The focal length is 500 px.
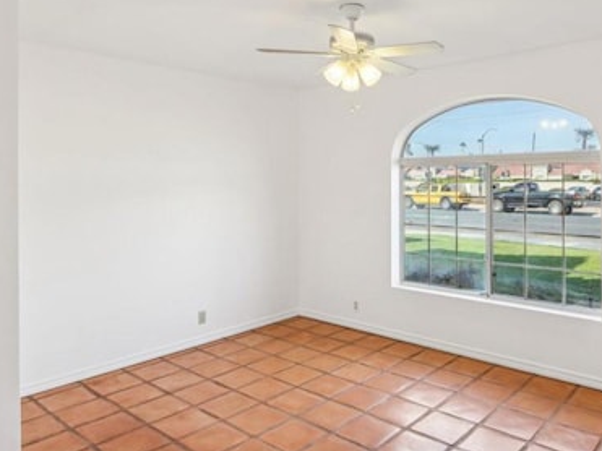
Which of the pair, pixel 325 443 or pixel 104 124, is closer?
pixel 325 443

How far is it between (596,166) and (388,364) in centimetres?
238

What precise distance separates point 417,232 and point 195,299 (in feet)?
7.43

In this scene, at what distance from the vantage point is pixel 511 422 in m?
3.22

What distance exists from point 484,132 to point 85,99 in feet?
11.3

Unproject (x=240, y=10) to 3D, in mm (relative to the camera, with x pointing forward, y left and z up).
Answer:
(3061, 366, 1340)

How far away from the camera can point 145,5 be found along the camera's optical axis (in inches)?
120

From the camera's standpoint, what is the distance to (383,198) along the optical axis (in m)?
4.99

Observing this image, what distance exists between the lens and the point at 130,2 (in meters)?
3.01

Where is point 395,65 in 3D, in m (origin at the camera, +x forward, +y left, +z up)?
(3.19, -0.63, 1.07)

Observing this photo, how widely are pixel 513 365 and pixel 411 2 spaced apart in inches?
119

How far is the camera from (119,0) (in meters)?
2.99

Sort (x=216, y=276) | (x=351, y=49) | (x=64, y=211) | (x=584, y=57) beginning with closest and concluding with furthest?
(x=351, y=49) < (x=584, y=57) < (x=64, y=211) < (x=216, y=276)

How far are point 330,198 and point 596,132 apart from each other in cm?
281

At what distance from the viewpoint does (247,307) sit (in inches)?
215

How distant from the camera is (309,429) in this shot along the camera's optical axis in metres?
3.33

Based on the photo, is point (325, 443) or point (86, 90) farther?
point (86, 90)

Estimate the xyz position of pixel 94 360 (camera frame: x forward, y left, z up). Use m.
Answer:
(4.46, 1.64, -1.08)

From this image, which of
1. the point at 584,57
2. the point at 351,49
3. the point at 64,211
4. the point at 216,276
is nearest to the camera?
the point at 351,49

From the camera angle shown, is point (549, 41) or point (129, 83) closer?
point (549, 41)

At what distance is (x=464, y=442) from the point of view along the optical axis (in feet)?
9.98

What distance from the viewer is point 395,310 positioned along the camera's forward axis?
4973 mm

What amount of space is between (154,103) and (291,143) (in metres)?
1.65
